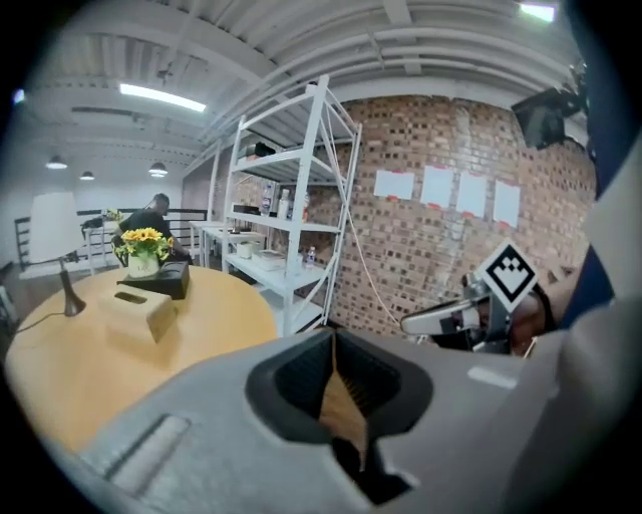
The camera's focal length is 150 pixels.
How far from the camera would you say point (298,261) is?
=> 106.1 cm.
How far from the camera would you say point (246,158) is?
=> 102.3 cm.
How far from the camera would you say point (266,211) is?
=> 101.7 cm.
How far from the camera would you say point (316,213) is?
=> 139.1 cm.
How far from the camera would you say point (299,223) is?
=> 77.2 cm.
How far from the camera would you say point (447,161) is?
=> 78.9 cm.
